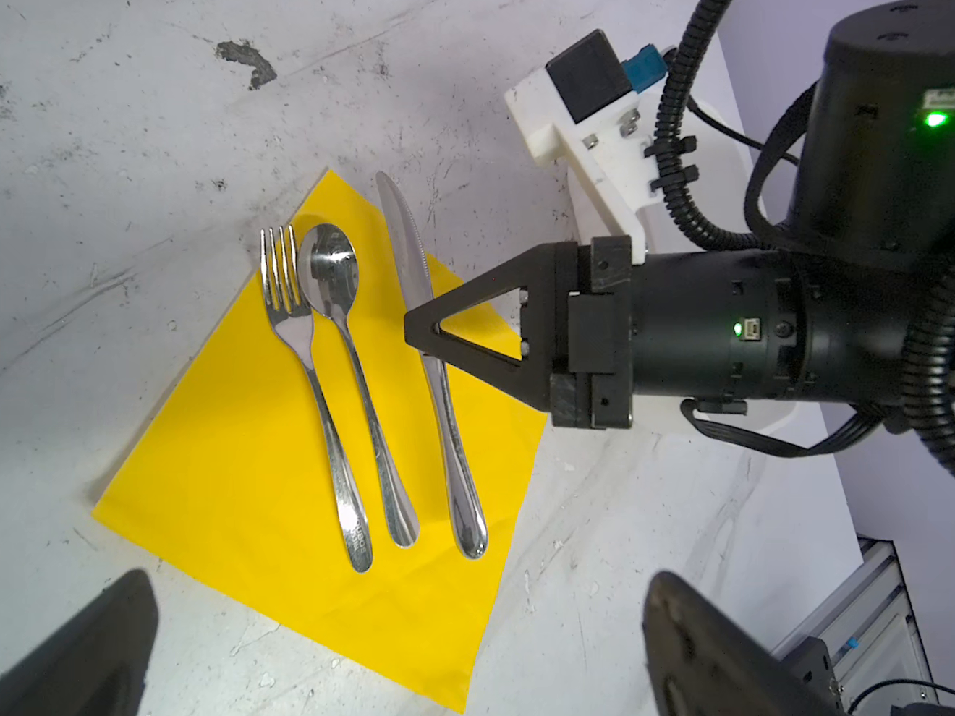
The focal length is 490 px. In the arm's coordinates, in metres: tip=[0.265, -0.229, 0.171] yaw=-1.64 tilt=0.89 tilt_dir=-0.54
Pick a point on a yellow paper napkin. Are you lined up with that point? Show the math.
Yellow paper napkin: at (218, 496)
Spot straight below the gripper: (236, 538)
Offset right in the image: about -0.009 m
Offset up in the image: about 0.017 m
Image right, in the arm's axes = (cos(yaw), sin(yaw)) = (cos(-1.64), sin(-1.64)) = (-0.069, -0.998)
Image up, in the arm's axes = (-sin(yaw), cos(yaw)) = (0.998, -0.069)
Move = offset right * image right + offset up * image up = -0.009 * (-0.069, -0.998) + 0.017 * (0.998, -0.069) = (0.018, 0.008) m
Target = tip + move = (0.265, -0.229) + (0.018, 0.008) = (0.283, -0.221) m
Length of the move = sqrt(0.018^2 + 0.008^2) = 0.01970 m
Lined up (within 0.02 m)? 0.01970 < 0.02, so yes
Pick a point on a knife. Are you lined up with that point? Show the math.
Knife: at (411, 258)
Spot straight below the gripper: (236, 538)
Offset right in the image: about 0.081 m
Offset up in the image: about 0.138 m
Image right, in the arm's axes = (cos(yaw), sin(yaw)) = (cos(-1.64), sin(-1.64)) = (-0.069, -0.998)
Image up, in the arm's axes = (-sin(yaw), cos(yaw)) = (0.998, -0.069)
Move = offset right * image right + offset up * image up = 0.081 * (-0.069, -0.998) + 0.138 * (0.998, -0.069) = (0.132, -0.090) m
Target = tip + move = (0.265, -0.229) + (0.132, -0.090) = (0.397, -0.319) m
Length of the move = sqrt(0.132^2 + (-0.090)^2) = 0.160 m
Lined up (within 0.02 m)? 0.160 >= 0.02, so no
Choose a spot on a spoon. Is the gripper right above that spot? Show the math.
Spoon: at (328, 270)
Spot straight below the gripper: (236, 538)
Offset right in the image: about 0.032 m
Offset up in the image: about 0.121 m
Image right, in the arm's axes = (cos(yaw), sin(yaw)) = (cos(-1.64), sin(-1.64)) = (-0.069, -0.998)
Image up, in the arm's axes = (-sin(yaw), cos(yaw)) = (0.998, -0.069)
Move = offset right * image right + offset up * image up = 0.032 * (-0.069, -0.998) + 0.121 * (0.998, -0.069) = (0.119, -0.040) m
Target = tip + move = (0.265, -0.229) + (0.119, -0.040) = (0.384, -0.269) m
Length of the move = sqrt(0.119^2 + (-0.040)^2) = 0.126 m
Lined up (within 0.02 m)? 0.126 >= 0.02, so no
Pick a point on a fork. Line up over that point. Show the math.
Fork: at (290, 312)
Spot straight below the gripper: (236, 538)
Offset right in the image: about 0.017 m
Offset up in the image: about 0.101 m
Image right, in the arm's axes = (cos(yaw), sin(yaw)) = (cos(-1.64), sin(-1.64)) = (-0.069, -0.998)
Image up, in the arm's axes = (-sin(yaw), cos(yaw)) = (0.998, -0.069)
Move = offset right * image right + offset up * image up = 0.017 * (-0.069, -0.998) + 0.101 * (0.998, -0.069) = (0.100, -0.024) m
Target = tip + move = (0.265, -0.229) + (0.100, -0.024) = (0.365, -0.253) m
Length of the move = sqrt(0.100^2 + (-0.024)^2) = 0.103 m
Lined up already (within 0.02 m)? 0.103 >= 0.02, so no
